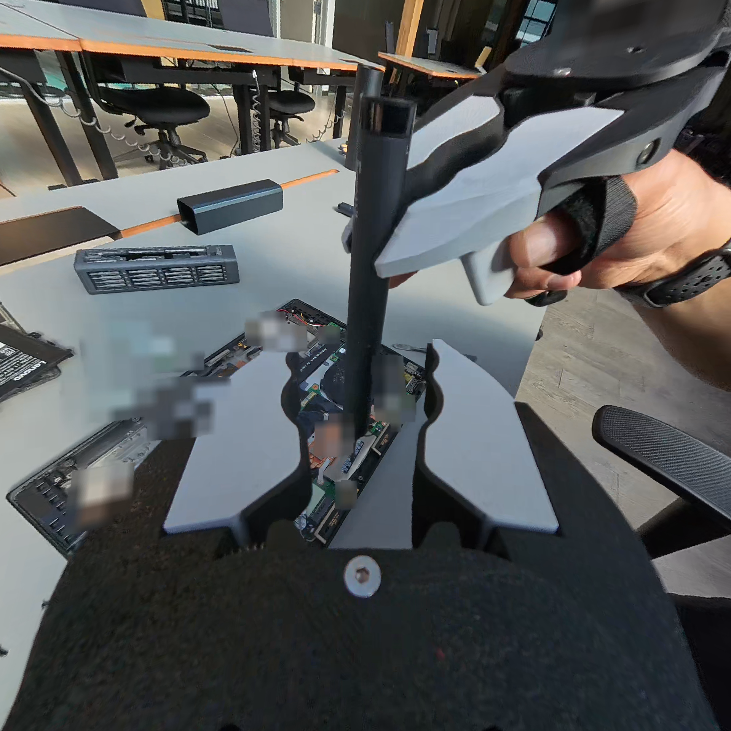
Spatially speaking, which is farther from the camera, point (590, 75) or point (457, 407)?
point (590, 75)

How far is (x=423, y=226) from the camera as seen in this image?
0.101 metres

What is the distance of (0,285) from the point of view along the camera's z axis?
350 millimetres

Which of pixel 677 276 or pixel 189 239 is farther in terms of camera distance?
pixel 189 239

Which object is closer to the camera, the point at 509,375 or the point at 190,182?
the point at 509,375

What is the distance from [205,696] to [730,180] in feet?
18.705

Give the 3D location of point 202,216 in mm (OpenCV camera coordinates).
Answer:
(-251, -229, 472)

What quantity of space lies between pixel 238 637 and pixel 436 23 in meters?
7.552

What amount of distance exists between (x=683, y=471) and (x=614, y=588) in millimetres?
439

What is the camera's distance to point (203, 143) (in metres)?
2.739

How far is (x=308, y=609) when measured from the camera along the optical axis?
1.78 inches

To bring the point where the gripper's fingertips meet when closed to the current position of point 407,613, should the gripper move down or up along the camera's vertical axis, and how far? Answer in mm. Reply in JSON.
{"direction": "down", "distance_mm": 46}

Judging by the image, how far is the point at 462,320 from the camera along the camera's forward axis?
0.479m

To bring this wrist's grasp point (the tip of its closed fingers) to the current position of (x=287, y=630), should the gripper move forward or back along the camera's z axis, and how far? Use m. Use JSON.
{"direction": "back", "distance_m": 0.100}

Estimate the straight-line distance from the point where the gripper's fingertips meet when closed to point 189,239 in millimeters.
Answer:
470

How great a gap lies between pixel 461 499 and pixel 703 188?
7.24 inches

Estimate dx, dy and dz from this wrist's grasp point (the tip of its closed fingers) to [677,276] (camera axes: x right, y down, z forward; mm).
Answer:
(180, -41, 34)

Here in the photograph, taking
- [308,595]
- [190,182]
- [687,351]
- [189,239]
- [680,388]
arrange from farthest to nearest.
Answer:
[680,388]
[190,182]
[189,239]
[687,351]
[308,595]

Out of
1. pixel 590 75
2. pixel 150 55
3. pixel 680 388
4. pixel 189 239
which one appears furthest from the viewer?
pixel 680 388

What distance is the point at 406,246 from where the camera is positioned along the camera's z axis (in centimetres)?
10.3

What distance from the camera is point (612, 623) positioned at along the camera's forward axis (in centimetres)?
4.7

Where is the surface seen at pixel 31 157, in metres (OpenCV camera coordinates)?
(-2.211, -1.377, 2.030)

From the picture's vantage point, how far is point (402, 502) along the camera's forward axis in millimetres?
281

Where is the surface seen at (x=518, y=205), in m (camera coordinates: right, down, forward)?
(0.049, -0.051, 0.098)

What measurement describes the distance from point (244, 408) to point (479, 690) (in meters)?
0.074

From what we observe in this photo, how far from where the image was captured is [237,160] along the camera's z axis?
709 millimetres

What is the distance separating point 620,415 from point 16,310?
2.345 feet
